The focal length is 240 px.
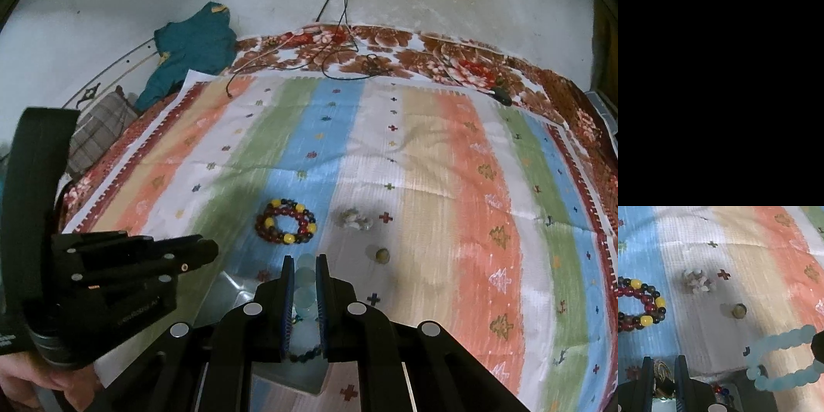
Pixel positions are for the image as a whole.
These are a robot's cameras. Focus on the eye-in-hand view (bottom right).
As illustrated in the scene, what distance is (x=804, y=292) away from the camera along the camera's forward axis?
0.402 meters

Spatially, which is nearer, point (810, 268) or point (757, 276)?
point (757, 276)

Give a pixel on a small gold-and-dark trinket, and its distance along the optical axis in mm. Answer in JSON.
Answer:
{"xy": [662, 380], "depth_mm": 123}

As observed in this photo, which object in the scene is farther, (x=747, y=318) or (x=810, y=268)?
(x=810, y=268)

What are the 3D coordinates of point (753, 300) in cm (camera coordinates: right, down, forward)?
(4.7, -1.3, 34.6)

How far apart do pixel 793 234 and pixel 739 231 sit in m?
0.141

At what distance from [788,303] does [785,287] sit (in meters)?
0.031

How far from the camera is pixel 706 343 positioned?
0.953ft

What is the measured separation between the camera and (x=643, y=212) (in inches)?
13.92

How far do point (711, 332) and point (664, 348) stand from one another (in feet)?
0.209

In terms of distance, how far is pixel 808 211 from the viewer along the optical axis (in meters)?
0.567

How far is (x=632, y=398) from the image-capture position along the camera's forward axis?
0.083m

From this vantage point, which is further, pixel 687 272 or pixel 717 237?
pixel 717 237

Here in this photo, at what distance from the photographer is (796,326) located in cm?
35.8

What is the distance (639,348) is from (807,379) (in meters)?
0.190

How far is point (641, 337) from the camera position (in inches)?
10.37

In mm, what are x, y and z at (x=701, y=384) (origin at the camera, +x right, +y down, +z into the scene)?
(-7, 32, 97)

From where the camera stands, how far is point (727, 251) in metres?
0.372
